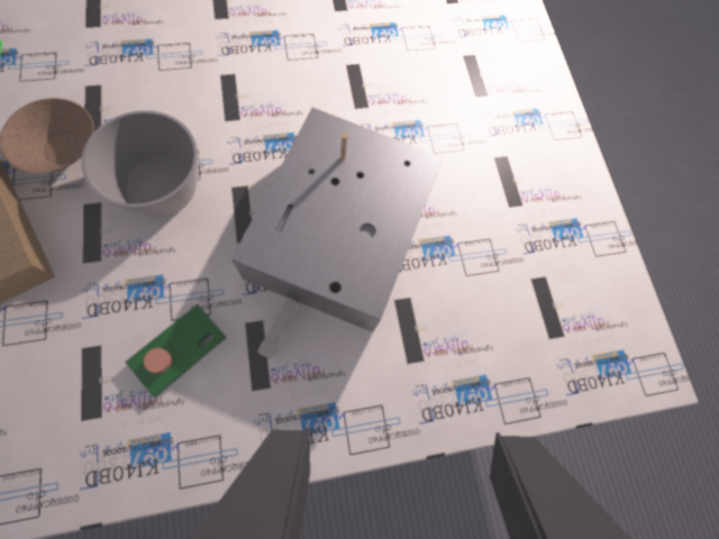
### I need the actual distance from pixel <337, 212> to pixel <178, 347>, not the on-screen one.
About 22.5 centimeters.

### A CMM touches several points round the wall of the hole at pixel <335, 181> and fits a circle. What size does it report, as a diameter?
About 1.1 centimeters.

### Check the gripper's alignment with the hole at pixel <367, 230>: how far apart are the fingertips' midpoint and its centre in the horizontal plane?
About 19.8 centimeters.

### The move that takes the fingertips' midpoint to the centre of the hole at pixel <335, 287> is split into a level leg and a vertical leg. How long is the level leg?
About 13.3 centimeters.

